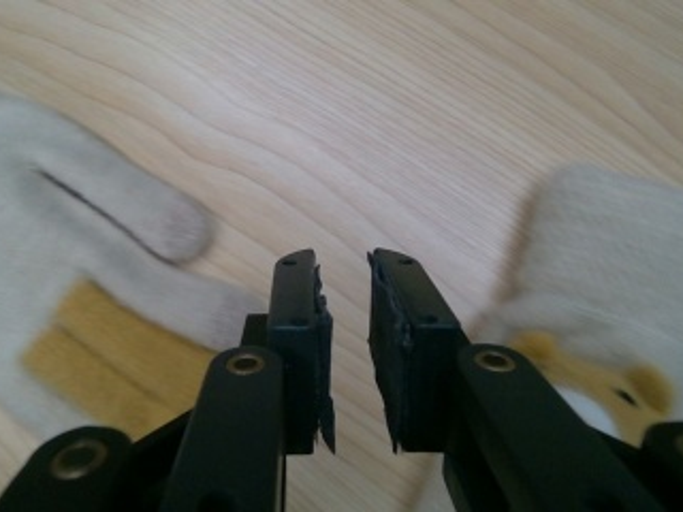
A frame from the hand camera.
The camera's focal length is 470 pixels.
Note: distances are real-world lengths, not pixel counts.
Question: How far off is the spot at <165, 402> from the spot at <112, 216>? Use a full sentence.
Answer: Measured in 3D, the distance from the spot at <112, 216> to the spot at <165, 402> is 2.6 inches.

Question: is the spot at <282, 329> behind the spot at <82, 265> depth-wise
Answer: No.

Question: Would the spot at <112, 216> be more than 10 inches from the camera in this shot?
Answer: No.

